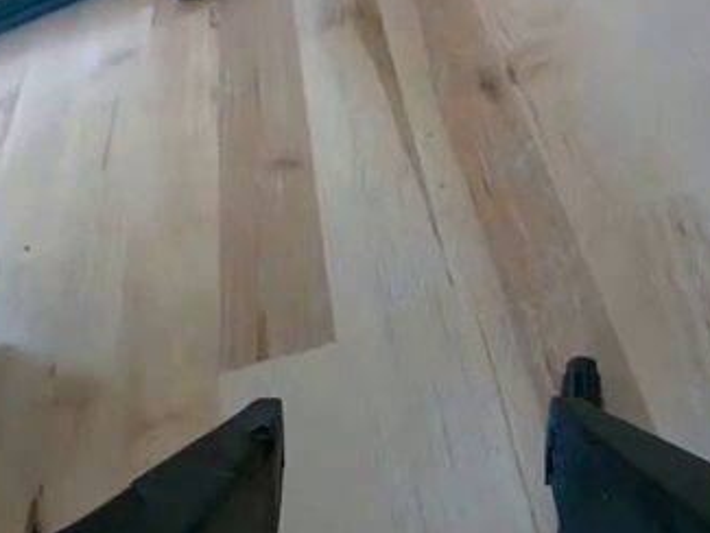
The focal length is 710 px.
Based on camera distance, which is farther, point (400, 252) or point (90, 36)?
point (90, 36)

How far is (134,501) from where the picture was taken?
69mm

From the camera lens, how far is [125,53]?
1.364 ft

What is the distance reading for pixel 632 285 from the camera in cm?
22.0

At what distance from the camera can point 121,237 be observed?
31.5 cm

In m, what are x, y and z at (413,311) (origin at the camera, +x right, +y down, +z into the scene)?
(0.020, 0.015, 0.241)

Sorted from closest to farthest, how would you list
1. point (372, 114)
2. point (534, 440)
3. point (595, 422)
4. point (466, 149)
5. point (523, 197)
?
point (595, 422)
point (534, 440)
point (523, 197)
point (466, 149)
point (372, 114)

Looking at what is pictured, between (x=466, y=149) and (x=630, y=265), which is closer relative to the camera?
(x=630, y=265)

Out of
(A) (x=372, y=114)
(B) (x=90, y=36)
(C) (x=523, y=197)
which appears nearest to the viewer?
(C) (x=523, y=197)

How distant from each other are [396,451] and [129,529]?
154 millimetres

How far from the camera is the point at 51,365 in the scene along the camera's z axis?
280 mm

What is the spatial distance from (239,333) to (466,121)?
12.5 centimetres

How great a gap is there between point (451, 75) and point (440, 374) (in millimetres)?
147

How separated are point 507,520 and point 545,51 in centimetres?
19.9

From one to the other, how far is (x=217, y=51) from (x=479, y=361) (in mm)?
245

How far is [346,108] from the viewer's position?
0.320 metres

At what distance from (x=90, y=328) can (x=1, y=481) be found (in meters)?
0.066

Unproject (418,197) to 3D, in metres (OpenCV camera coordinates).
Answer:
(0.024, -0.026, 0.273)

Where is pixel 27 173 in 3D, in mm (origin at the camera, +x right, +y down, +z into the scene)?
(-170, -48, 371)

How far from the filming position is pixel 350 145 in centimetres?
30.3

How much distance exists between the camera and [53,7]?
1.582 feet

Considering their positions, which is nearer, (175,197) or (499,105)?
(499,105)

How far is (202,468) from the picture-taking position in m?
0.078
